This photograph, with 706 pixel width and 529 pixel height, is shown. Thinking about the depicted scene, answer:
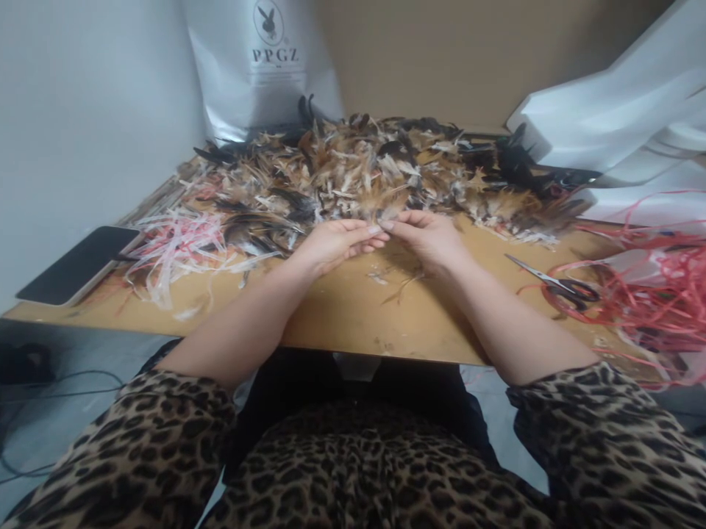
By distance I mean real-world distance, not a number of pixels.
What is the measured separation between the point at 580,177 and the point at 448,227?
488 mm

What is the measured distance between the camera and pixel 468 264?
25.8 centimetres

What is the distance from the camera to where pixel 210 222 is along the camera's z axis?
372 millimetres

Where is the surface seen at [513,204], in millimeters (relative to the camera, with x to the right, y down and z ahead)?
(267, -133, 401)

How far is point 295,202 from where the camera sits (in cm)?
36.5

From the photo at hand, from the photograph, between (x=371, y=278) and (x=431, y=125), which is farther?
(x=431, y=125)

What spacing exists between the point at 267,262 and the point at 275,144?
0.286 meters

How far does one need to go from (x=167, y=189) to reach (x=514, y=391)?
0.667 m

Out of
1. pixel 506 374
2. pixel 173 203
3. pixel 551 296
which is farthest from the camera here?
pixel 173 203

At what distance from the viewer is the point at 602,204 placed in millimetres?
415

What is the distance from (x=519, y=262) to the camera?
383mm

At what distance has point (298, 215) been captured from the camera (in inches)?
14.32

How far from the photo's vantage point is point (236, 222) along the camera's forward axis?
0.361 meters

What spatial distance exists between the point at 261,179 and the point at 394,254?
11.82 inches

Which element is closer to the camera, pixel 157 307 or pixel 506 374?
pixel 506 374

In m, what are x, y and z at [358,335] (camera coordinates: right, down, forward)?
(0.006, 0.119, 0.295)

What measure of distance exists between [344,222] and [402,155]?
19.1 centimetres

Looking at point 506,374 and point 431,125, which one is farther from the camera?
point 431,125

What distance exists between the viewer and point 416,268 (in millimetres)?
365

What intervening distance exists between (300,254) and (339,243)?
4.8 cm

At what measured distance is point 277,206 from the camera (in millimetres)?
376

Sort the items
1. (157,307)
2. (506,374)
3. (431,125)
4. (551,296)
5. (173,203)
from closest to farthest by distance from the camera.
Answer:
(506,374) → (157,307) → (551,296) → (173,203) → (431,125)

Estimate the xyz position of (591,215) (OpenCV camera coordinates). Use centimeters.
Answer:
(40.9, -11.2, 41.8)
